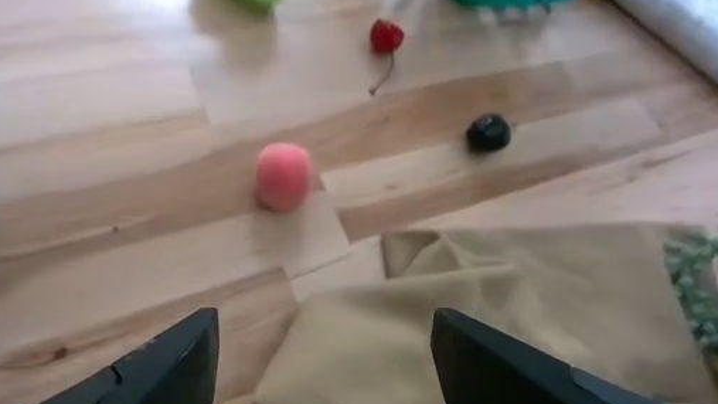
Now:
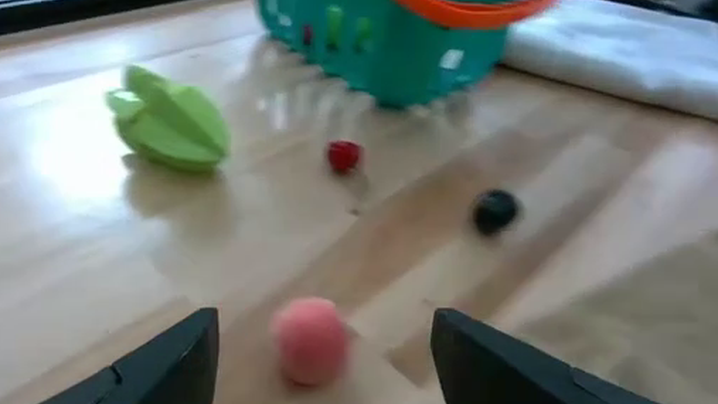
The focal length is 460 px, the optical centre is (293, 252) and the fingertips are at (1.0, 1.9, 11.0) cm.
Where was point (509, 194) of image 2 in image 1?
[506, 124]
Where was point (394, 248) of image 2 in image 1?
[388, 134]
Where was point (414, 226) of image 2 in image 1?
[415, 121]
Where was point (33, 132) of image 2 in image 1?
out of view
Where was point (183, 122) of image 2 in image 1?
out of view
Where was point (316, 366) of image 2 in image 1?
[276, 196]
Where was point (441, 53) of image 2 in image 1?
out of view
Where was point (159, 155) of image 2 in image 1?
out of view
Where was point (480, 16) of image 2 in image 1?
out of view
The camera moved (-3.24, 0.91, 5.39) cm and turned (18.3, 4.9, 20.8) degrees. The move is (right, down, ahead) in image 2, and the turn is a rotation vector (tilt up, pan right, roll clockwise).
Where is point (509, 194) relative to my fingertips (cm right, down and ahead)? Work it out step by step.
Match in image 1: (506, 124)
Lens distortion: small
With the camera's turn undone = (506, 124) rotated by (-18.3, -4.9, -20.8) degrees = (422, 218)
Shift in x = 422 - 509 = -87 px
Pixels from centre = 422 - 293 = 129 px
Depth = (focal length × move right - pixels from centre × move ahead) / shift = (460 × (-3.24) - 129 × 5.39) / (-87) = (-1490.4 - 695.31) / (-87) = -2185.71 / (-87) = 25.1 cm
Right of the camera = (x - centre x) × depth / focal length = (509 - 293) × 25.1 / 460 = 11.8 cm
Down from the camera = (y - centre y) × depth / focal length = (194 - 252) × 25.1 / 460 = -3.2 cm
From the fingertips = (right, down, depth) - fingertips = (11.8, -3.2, 25.1) - (1.0, 1.9, 11.0) = (10.8, -5.1, 14.1) cm
If I closed now, would that point be between the fingertips? no
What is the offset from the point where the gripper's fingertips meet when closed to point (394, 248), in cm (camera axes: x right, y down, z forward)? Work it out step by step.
Match in image 1: (388, 134)
Lens distortion: small
With the camera's turn undone = (388, 134) rotated by (-18.3, -4.9, -20.8) degrees = (326, 263)
Shift in x = 326 - 394 = -68 px
Pixels from centre = 326 - 293 = 33 px
Depth = (focal length × move right - pixels from centre × move ahead) / shift = (460 × (-3.24) - 33 × 5.39) / (-68) = (-1490.4 - 177.87) / (-68) = -1668.27 / (-68) = 24.5 cm
Right of the camera = (x - centre x) × depth / focal length = (394 - 293) × 24.5 / 460 = 5.4 cm
Down from the camera = (y - centre y) × depth / focal length = (248 - 252) × 24.5 / 460 = -0.2 cm
From the fingertips = (right, down, depth) - fingertips = (5.4, -0.2, 24.5) - (1.0, 1.9, 11.0) = (4.4, -2.1, 13.5) cm
If I closed now, would that point be between the fingertips? no
